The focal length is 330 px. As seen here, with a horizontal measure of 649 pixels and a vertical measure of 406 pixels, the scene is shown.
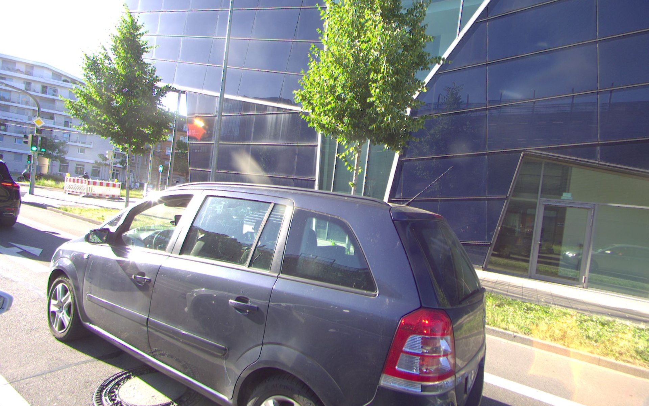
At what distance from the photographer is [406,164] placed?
11.6 metres

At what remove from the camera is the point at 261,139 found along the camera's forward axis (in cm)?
1514

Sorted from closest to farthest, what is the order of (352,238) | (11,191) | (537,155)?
(352,238) < (11,191) < (537,155)

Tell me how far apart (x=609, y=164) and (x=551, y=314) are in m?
5.07

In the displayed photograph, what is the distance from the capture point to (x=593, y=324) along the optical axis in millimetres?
5871

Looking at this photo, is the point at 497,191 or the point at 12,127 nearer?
the point at 497,191

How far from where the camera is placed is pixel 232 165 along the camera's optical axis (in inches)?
634

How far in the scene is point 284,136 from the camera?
1454cm

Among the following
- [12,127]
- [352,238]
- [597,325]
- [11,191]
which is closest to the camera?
[352,238]

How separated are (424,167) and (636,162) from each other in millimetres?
5377

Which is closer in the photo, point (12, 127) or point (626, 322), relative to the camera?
point (626, 322)

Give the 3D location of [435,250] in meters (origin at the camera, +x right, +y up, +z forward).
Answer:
(0.60, -0.20, 1.83)

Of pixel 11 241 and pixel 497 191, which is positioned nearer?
pixel 11 241

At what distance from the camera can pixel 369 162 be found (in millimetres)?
12352

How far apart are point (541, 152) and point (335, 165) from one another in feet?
22.2

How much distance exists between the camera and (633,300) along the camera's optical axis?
8381mm

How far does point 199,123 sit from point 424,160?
39.8 feet

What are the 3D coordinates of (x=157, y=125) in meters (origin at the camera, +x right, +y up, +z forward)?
(-6.50, 3.23, 12.83)

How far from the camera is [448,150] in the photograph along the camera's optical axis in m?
10.8

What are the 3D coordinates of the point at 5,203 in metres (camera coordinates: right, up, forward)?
(-7.47, 0.19, 7.79)

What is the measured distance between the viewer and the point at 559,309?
6.65m

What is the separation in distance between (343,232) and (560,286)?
982 cm

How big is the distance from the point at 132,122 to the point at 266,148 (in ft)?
17.2
